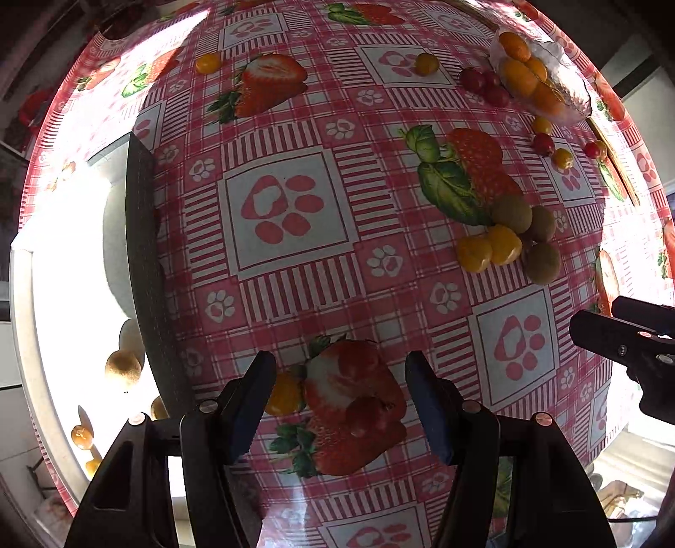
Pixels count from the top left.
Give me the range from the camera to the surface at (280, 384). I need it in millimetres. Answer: Maybe 120 mm.
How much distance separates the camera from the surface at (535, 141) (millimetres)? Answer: I'd say 144 mm.
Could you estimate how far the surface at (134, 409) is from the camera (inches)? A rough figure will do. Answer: It's 5 in away.
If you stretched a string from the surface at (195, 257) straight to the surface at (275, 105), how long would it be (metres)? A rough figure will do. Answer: I'd say 0.12 m.
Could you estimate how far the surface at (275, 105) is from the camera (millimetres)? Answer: It's about 147 mm away.
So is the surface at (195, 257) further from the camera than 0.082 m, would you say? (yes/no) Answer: Yes
